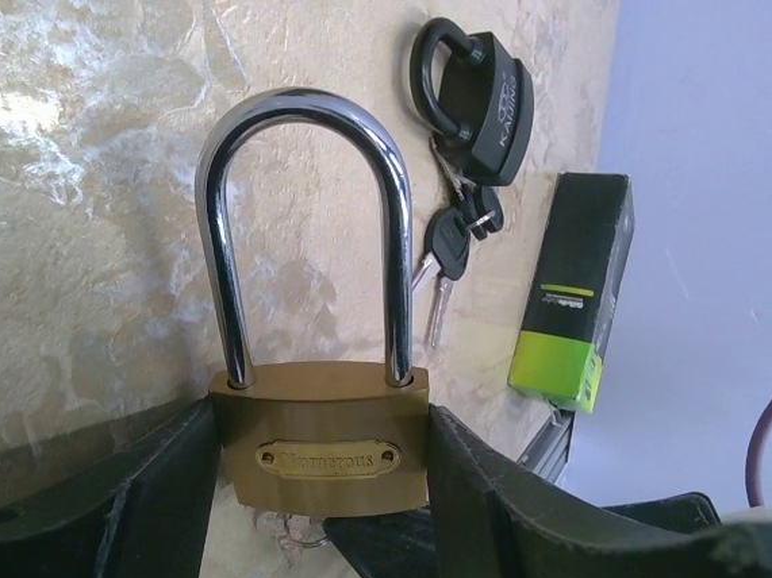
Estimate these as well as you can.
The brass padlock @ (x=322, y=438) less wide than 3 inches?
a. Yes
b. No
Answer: a.
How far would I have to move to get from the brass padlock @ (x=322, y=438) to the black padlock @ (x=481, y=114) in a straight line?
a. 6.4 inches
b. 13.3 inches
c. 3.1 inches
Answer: a.
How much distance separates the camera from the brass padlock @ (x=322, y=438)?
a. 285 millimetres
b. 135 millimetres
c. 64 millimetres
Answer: b.
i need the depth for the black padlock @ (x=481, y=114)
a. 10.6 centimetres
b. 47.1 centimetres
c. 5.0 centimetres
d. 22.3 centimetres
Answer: d.
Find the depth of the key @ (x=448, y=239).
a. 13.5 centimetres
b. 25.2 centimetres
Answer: b.
